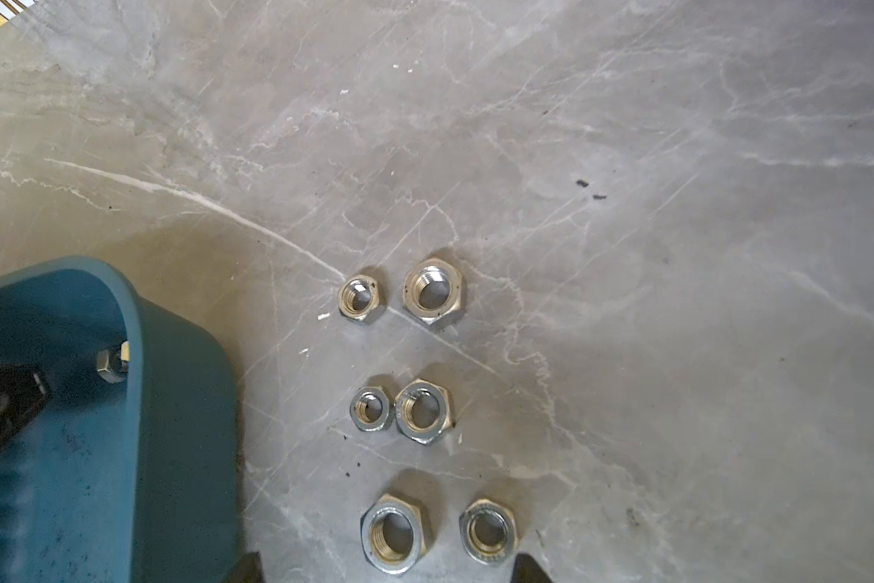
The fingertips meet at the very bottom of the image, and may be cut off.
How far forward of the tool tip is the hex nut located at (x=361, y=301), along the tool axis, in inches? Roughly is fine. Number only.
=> 4
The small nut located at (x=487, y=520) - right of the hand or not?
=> Yes.
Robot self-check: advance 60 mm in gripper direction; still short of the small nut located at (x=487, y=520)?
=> No.
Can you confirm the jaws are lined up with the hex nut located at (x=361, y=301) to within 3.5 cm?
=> Yes.
